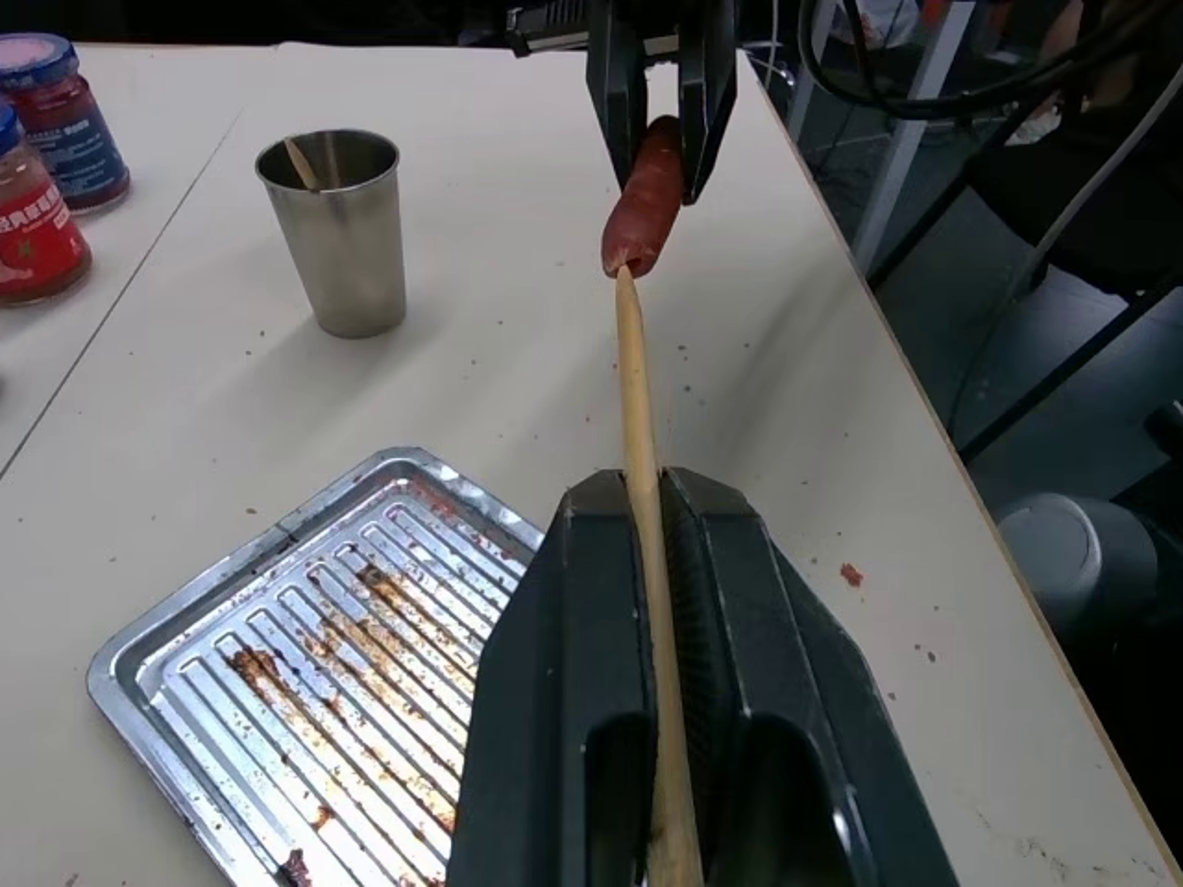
Find the real distance, not the image one, between the wooden skewer at column 668, row 854 and the sausage at column 631, row 239. Tell me briefly.
Answer:
Best guess: 12.7 centimetres.
Can you see whether the cup at column 342, row 231 or the wooden skewer at column 668, row 854 is farther from the camera? Tell me briefly.
Answer:
The cup, by depth.
will need to grip the cup at column 342, row 231, how wide is it
Tell me briefly.
Answer:
The cup at column 342, row 231: about 5.2 centimetres.
Along its longest axis, how long is the cup at column 342, row 231? Tell me briefly.
Answer:
9.7 centimetres end to end.
Depth of the sausage at column 631, row 239 from the viewer? Tell me briefly.
Answer:
It's 16.1 centimetres away.
